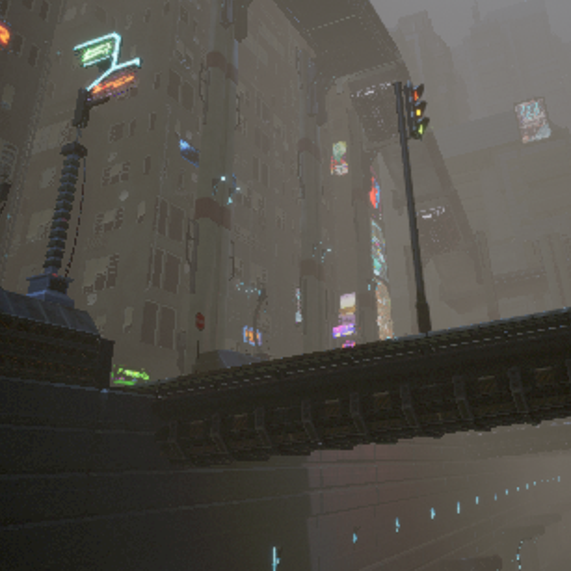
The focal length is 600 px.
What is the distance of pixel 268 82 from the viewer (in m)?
54.5

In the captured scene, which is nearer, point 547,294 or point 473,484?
point 473,484

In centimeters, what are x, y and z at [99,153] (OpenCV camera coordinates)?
(-1098, -839, 3841)

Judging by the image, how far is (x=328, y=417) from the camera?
16232mm

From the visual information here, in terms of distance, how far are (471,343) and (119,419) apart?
30.4ft

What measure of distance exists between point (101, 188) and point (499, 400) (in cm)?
2934

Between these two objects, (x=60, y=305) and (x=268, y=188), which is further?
(x=268, y=188)

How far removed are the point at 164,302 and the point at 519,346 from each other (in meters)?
24.2

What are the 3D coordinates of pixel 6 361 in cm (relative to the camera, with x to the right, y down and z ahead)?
(-599, 144, 1553)

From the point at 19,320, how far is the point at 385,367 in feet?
28.3

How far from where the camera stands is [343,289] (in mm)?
62406

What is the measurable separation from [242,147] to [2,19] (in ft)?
70.7

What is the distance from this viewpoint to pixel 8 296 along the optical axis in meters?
16.2

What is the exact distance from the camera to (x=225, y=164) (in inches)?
1252

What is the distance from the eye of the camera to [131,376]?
34191 millimetres

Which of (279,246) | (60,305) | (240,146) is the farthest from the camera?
(279,246)

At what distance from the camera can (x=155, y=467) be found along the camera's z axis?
61.4 feet

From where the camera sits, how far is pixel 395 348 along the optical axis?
15.6 m

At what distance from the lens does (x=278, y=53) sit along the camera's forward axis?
54826mm

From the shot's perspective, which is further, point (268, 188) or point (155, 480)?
point (268, 188)

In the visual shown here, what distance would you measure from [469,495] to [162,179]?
32.0 metres

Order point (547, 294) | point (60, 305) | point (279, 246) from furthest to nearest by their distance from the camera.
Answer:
point (547, 294) → point (279, 246) → point (60, 305)

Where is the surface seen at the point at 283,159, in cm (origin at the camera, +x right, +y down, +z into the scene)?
(1, -1158, 5360)
